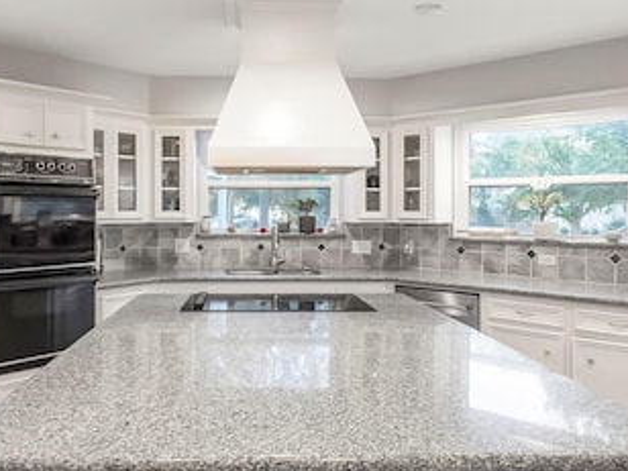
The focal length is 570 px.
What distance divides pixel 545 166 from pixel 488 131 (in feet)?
1.66

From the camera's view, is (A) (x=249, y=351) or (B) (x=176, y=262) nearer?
(A) (x=249, y=351)

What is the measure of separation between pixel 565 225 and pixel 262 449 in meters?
3.73

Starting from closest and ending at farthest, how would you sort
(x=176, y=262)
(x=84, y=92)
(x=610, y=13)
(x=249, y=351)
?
1. (x=249, y=351)
2. (x=610, y=13)
3. (x=84, y=92)
4. (x=176, y=262)

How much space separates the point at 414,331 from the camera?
7.71ft

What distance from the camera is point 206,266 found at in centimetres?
490

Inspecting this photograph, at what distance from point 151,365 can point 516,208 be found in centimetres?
352

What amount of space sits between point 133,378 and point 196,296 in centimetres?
135

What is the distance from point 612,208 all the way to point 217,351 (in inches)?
130

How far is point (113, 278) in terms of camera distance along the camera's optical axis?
167 inches

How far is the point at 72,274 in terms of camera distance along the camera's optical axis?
3610mm

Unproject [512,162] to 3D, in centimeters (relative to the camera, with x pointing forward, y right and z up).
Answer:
(453, 153, 59)

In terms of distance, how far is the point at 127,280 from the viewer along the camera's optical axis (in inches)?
162

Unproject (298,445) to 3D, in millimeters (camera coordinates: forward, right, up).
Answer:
(1226, -39, -437)

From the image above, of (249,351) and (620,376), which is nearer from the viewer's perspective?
(249,351)

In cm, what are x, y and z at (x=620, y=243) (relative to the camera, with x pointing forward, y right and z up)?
(398, 203, -4)

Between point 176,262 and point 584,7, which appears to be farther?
point 176,262

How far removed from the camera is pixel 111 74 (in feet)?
14.0

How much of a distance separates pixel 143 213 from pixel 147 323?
2.25 m

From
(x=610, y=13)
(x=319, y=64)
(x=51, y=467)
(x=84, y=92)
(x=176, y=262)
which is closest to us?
(x=51, y=467)

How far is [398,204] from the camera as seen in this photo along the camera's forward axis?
4.78 m

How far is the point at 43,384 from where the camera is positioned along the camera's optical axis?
5.15 ft

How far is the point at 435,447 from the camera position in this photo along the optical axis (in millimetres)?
1232
